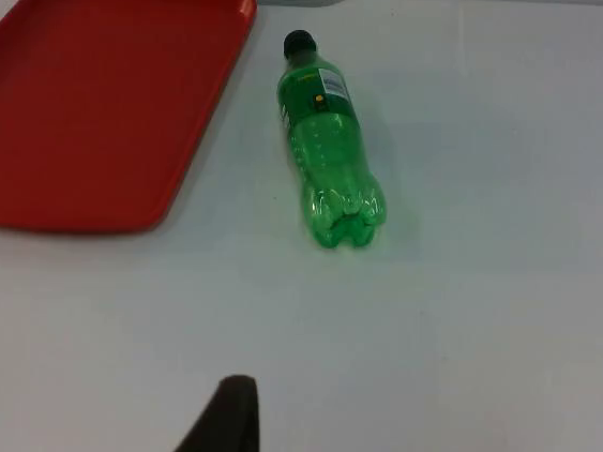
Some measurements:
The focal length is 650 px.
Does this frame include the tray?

yes

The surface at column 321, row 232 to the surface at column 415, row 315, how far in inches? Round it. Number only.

3

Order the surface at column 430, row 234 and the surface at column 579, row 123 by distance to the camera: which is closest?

surface at column 430, row 234

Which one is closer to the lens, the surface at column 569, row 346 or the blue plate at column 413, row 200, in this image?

blue plate not found

